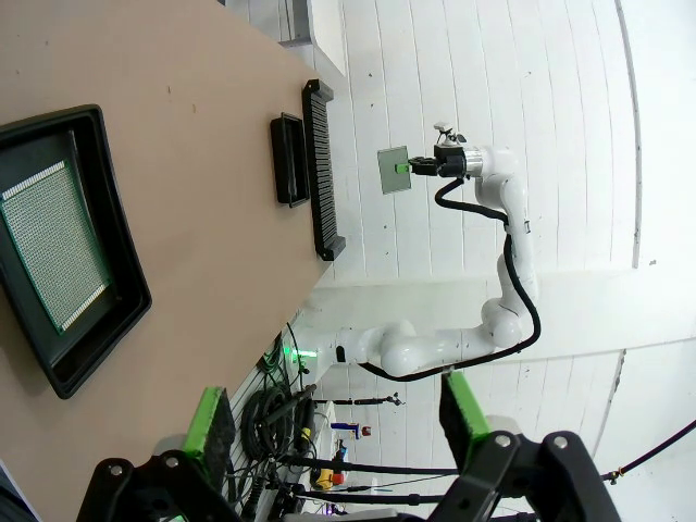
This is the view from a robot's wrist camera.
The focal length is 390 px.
Input: Estimate the distance from the camera to the surface at (184,385). I need it in metres. Answer in a sentence.
Output: The surface at (184,385) is at a depth of 0.43m.
Input: What depth does the camera see the surface at (549,259) at? I need it in metres. Answer in a sentence.
Output: The surface at (549,259) lies at roughly 2.04m from the camera.
Input: The surface at (88,417): more than 0.6m from the lens or not? Write 1 for yes and 0 for no.
Output: 0
Input: Using depth, how far is the surface at (549,259) from the surface at (598,176)? I need it in metres. Tell me briefly.
Output: Straight-line distance, the surface at (549,259) to the surface at (598,176): 0.56m.
